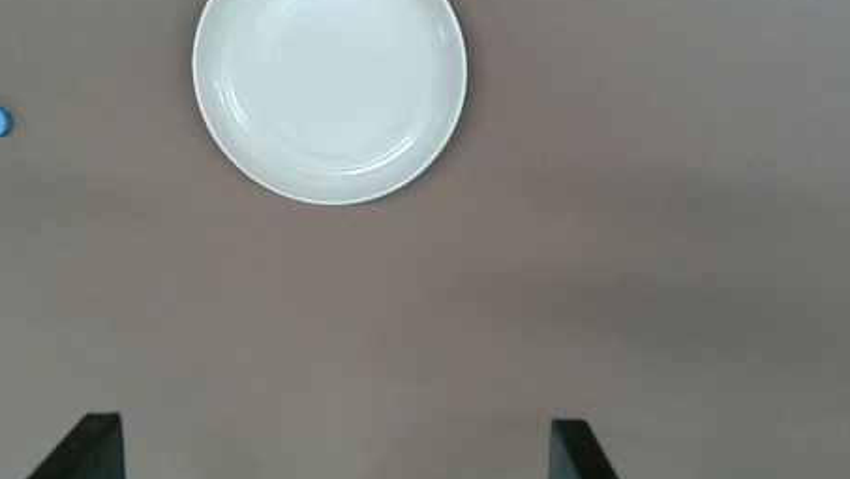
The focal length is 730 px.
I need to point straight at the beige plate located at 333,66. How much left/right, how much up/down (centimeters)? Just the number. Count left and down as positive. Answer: 2.9, -9.2
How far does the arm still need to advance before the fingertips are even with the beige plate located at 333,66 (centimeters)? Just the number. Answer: 39.6
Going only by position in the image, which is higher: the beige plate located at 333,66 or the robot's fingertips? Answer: the beige plate located at 333,66
